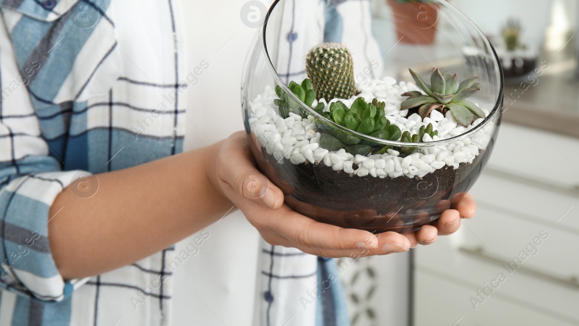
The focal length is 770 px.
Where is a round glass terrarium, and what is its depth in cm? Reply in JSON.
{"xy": [374, 117], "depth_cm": 54.4}
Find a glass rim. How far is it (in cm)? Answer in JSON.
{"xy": [356, 132], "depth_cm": 52.7}
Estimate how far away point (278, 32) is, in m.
0.630
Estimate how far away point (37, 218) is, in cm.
68.7
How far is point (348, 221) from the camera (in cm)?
57.8
